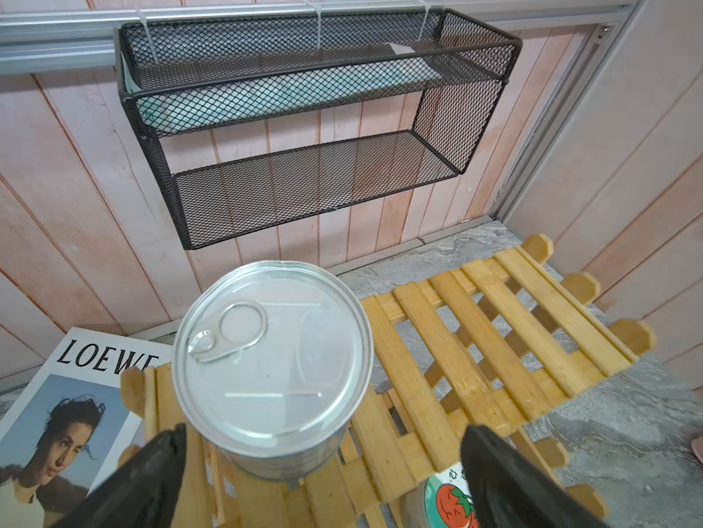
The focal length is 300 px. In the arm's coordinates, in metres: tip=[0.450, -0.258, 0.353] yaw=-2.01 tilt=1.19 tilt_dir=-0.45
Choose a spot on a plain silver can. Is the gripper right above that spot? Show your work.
Plain silver can: pixel (273, 353)
Where the gripper would land: (323, 437)
Offset right in the picture ≈ -0.019 m
Offset up in the picture ≈ 0.026 m
Picture right, in the arm's axes = (cos(yaw), sin(yaw)) = (cos(-2.01), sin(-2.01)) = (-0.425, -0.905)
Picture up, in the arm's axes = (-sin(yaw), cos(yaw)) = (0.905, -0.425)
Move = offset right × picture right + offset up × picture up = -0.019 × (-0.425, -0.905) + 0.026 × (0.905, -0.425) = (0.032, 0.006) m
Target = tip + move = (0.450, -0.258) + (0.032, 0.006) = (0.482, -0.252) m
Distance to move = √(0.032² + 0.006²) = 0.033 m
Lined up (within 0.02 m)? 0.033 ≥ 0.02, so no
